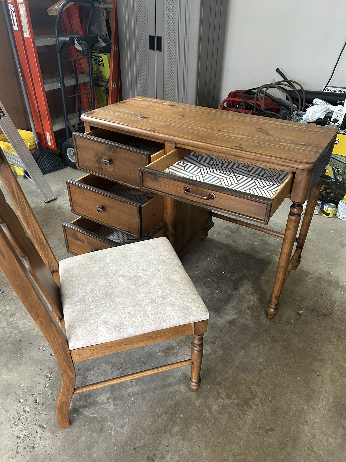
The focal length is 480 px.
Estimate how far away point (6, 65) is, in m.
3.468
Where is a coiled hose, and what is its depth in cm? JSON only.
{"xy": [282, 104], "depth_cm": 335.7}
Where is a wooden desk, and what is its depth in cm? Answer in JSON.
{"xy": [220, 143], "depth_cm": 210.3}
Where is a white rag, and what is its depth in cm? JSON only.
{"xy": [316, 112], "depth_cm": 308.4}
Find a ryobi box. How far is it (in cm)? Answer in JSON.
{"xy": [101, 75], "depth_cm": 380.6}
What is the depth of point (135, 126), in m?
2.241
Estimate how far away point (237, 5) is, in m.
3.455
